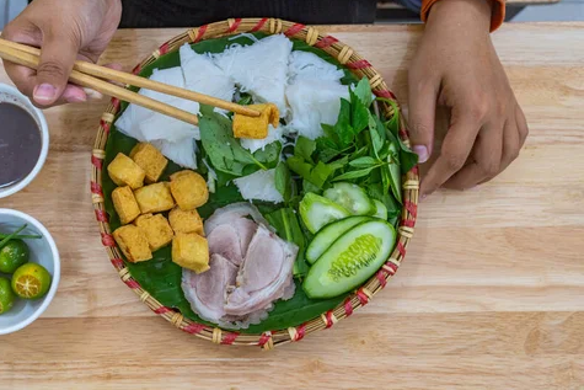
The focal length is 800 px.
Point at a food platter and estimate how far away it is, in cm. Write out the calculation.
Location: (170, 274)
Edge pixels: (226, 343), (266, 19)
Size in the image = √((266 - 226)² + (343 - 19)²) = 326 px
Physical size ≈ 25.9 cm
Distance = focal length · physical size / size in the image = 800 · 25.9 / 326 = 63.6 cm
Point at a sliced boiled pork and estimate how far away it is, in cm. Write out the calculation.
Location: (241, 270)
Edge pixels: (224, 327), (257, 209)
Size in the image = √((257 - 224)² + (327 - 209)²) = 123 px
Physical size ≈ 9.7 cm
Distance = focal length · physical size / size in the image = 800 · 9.7 / 123 = 63.1 cm
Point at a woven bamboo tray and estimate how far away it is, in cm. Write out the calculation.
Location: (349, 300)
Edge pixels: (248, 345), (278, 20)
Size in the image = √((278 - 248)² + (345 - 20)²) = 326 px
Physical size ≈ 25.5 cm
Distance = focal length · physical size / size in the image = 800 · 25.5 / 326 = 62.6 cm
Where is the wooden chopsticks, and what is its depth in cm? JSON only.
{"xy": [82, 71], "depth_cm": 60.3}
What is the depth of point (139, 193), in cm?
63.8
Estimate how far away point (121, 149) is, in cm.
65.9
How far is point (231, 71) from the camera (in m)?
0.665
